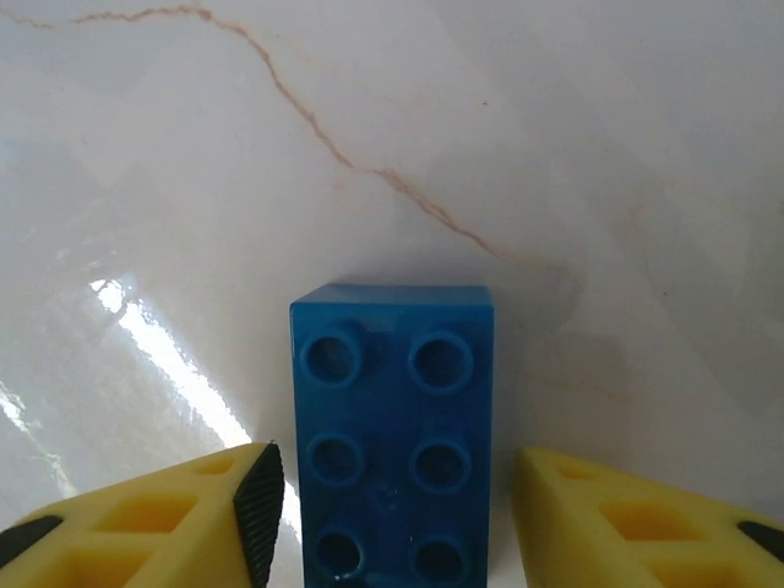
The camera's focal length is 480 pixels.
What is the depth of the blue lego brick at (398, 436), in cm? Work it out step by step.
Real size ≈ 3.1 cm
Edge pixels: (298, 436), (490, 436)
Apparent size = 490 - 298 = 192 px
Depth = focal length * real size / apparent size = 480 * 3.1 / 192 = 7.8 cm
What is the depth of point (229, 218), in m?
0.092
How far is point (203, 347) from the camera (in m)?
0.098
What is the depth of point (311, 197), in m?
0.089
